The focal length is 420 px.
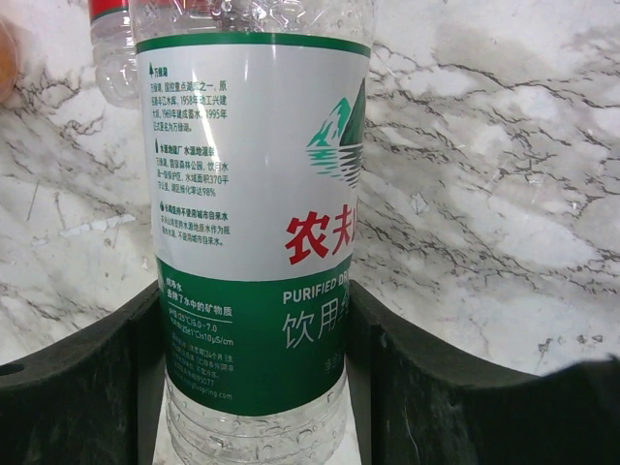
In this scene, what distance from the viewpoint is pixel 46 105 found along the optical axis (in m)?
0.263

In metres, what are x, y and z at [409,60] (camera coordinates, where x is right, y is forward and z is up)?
(0.050, 0.219, 0.088)

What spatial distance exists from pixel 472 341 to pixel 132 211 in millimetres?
218

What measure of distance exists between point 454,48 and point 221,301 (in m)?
0.183

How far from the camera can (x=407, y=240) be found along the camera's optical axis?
0.234m

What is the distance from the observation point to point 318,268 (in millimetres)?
103

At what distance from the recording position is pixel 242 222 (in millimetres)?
93

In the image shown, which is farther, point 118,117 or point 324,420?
point 118,117

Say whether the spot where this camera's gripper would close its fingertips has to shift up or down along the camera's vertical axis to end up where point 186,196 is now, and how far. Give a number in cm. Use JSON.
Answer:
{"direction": "up", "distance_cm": 2.8}

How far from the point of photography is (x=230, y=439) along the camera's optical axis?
0.112 m

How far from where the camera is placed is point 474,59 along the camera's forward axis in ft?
0.700

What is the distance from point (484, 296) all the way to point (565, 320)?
4.0 cm

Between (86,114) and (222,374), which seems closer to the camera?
(222,374)

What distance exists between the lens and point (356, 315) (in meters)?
0.114

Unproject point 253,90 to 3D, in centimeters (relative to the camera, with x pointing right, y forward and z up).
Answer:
(-1.2, 8.6, 2.9)

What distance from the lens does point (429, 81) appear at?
0.219 metres

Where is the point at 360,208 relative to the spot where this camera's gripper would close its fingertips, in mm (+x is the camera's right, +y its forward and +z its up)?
(47, 88, 32)

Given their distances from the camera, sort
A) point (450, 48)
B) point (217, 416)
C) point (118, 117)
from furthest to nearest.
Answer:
point (118, 117)
point (450, 48)
point (217, 416)

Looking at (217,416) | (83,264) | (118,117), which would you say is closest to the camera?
(217,416)

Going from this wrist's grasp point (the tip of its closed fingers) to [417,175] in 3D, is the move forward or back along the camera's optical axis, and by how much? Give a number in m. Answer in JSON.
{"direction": "forward", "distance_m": 0.080}

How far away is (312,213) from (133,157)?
199 mm

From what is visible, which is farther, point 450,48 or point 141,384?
point 450,48

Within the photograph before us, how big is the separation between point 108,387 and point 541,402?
0.074 metres

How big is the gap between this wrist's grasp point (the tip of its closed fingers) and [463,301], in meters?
0.134

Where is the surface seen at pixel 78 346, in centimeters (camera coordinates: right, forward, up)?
(-4.9, 8.4, -2.4)

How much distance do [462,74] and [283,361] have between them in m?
0.177

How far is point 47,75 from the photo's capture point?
25.9cm
